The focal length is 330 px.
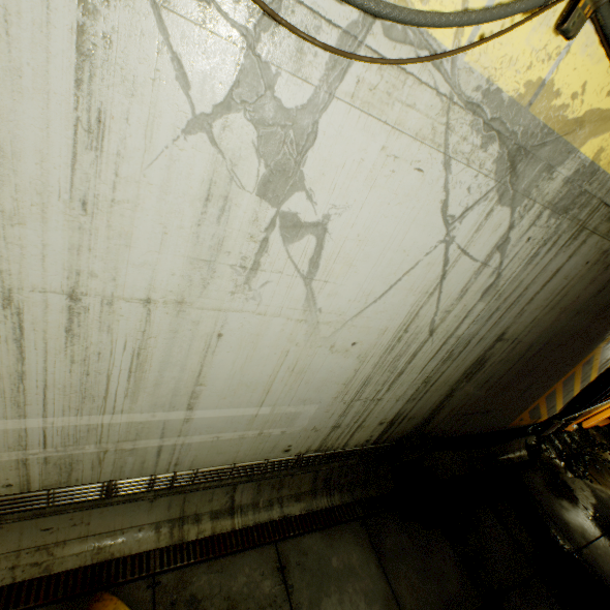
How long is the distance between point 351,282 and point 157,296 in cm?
153

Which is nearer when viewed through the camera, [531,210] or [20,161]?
[20,161]

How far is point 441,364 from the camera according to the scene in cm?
435

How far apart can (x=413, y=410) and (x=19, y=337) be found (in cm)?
467

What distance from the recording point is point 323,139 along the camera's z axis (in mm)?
2024

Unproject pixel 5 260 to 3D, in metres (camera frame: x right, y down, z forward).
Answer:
(-1.66, -0.25, 1.84)

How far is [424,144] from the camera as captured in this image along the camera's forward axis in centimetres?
228

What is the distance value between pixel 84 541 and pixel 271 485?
225 cm

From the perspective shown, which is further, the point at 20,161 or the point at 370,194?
the point at 370,194

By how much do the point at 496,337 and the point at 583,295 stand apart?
1378mm

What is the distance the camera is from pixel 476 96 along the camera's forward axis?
2.20m

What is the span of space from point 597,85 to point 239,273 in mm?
3004

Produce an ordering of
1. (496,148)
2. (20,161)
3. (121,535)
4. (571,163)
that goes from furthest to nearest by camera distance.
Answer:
(121,535)
(571,163)
(496,148)
(20,161)

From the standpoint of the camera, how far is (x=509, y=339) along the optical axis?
458 centimetres

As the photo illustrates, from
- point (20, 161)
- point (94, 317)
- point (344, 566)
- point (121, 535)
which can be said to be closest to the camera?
point (20, 161)

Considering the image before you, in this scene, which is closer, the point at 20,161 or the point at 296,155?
the point at 20,161

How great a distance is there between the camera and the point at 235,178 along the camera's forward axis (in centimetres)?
199

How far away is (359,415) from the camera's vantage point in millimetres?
4437

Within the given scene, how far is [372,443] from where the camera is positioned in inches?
204

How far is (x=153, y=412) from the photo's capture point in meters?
3.01

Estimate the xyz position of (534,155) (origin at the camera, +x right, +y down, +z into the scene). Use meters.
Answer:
(1.85, -1.21, 2.68)

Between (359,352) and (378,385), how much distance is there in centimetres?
84

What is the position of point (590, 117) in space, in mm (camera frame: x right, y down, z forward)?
(2277, -1494, 2638)
